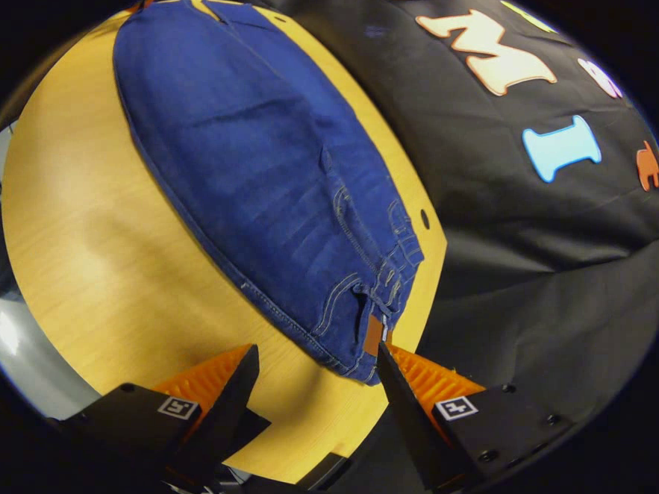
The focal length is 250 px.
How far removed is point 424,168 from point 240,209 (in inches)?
23.06

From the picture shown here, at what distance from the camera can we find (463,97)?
415 mm

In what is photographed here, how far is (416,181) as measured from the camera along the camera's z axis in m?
0.59

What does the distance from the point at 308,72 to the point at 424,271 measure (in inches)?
18.98

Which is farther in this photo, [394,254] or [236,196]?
[394,254]

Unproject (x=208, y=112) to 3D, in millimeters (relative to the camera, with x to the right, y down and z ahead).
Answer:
(-109, -140, 164)

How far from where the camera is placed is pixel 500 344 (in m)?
0.52

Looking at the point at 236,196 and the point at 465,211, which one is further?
the point at 465,211

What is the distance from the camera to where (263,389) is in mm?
147

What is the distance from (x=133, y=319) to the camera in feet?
0.33

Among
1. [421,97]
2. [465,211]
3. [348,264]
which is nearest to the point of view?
[348,264]

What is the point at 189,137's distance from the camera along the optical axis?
0.498 ft

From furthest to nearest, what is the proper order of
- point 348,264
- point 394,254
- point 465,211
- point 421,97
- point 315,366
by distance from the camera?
point 465,211 > point 421,97 > point 394,254 > point 348,264 > point 315,366

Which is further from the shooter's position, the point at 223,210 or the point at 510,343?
the point at 510,343

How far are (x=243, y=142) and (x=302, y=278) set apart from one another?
150 mm

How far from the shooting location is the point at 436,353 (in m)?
0.64

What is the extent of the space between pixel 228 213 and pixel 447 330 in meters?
0.78

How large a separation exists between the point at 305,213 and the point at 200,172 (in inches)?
4.33

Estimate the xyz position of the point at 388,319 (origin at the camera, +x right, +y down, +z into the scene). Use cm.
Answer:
(6.9, 9.6, 26.0)

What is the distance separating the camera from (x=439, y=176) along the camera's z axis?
0.59 meters

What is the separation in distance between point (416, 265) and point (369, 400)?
0.26 m

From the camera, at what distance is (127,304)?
10.1 centimetres

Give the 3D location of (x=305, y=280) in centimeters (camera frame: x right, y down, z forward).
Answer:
(-2.0, 3.3, 20.2)
